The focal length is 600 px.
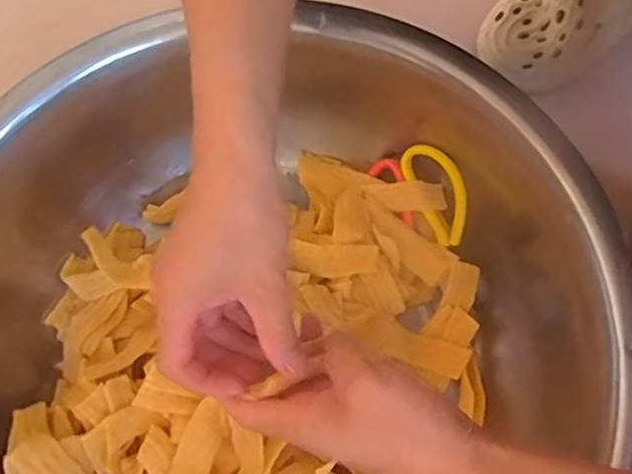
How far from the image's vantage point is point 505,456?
0.299 metres

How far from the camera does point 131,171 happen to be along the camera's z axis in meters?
0.600

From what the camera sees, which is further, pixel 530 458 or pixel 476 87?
pixel 476 87

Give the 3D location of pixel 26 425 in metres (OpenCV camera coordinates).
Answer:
(-0.233, 0.153, 0.497)

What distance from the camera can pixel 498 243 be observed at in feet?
1.968

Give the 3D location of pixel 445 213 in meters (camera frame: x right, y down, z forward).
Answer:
(0.125, -0.023, 0.576)

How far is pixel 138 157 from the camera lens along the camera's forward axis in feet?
1.964

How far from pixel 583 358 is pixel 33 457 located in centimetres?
47.3

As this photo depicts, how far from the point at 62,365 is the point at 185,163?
22.6 centimetres

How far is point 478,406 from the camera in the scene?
522mm

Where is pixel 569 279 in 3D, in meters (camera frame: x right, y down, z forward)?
(0.252, 0.042, 0.586)

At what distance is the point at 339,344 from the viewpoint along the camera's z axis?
1.116 feet

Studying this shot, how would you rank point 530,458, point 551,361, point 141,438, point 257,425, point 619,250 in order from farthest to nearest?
point 551,361 > point 141,438 > point 619,250 > point 257,425 > point 530,458

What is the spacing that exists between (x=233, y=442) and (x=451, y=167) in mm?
305

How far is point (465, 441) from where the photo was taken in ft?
0.977

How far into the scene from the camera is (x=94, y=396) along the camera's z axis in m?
0.488

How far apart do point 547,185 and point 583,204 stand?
20.0 centimetres

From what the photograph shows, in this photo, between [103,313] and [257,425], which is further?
[103,313]

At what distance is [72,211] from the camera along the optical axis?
59.1cm

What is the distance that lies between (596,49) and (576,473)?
499 millimetres

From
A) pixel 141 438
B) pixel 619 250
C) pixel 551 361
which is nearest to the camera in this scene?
pixel 619 250

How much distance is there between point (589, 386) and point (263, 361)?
0.328 m
